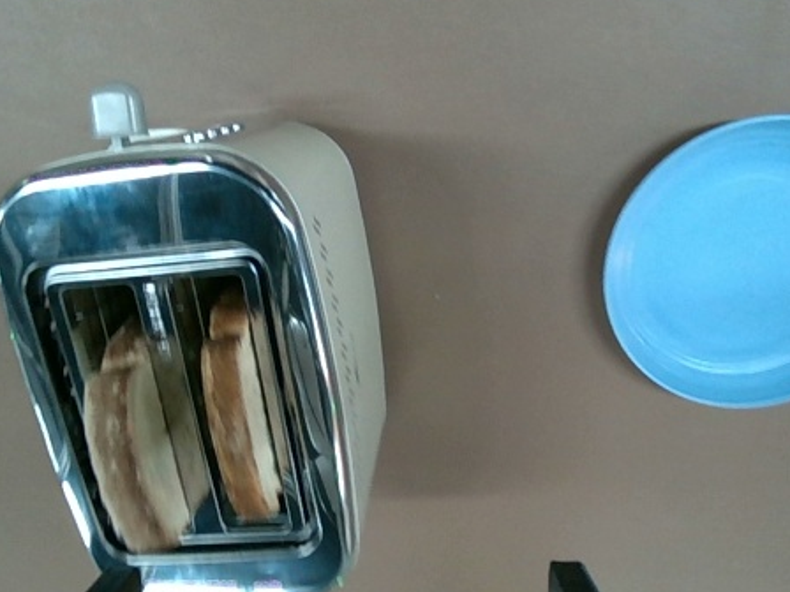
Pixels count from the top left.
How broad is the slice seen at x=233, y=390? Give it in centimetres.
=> approx. 2.6 cm
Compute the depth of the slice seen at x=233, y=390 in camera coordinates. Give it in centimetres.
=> approx. 30.6 cm
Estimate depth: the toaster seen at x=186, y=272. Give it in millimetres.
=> approx. 305 mm
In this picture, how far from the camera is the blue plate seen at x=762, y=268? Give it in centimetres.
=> approx. 45.9 cm
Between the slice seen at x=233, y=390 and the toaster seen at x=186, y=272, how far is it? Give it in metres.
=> approx. 0.057 m
